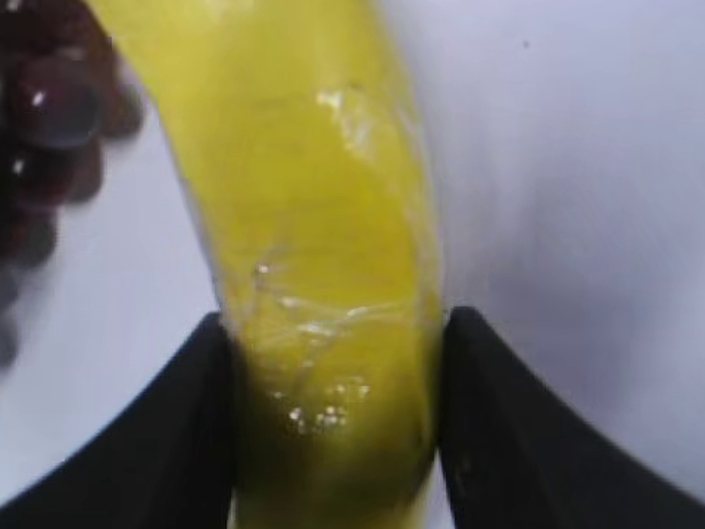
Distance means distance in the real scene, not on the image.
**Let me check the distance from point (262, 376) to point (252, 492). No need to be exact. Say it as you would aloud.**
Two centimetres.

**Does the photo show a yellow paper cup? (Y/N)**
N.

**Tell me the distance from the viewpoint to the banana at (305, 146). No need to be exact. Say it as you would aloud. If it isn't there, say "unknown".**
Nine centimetres.

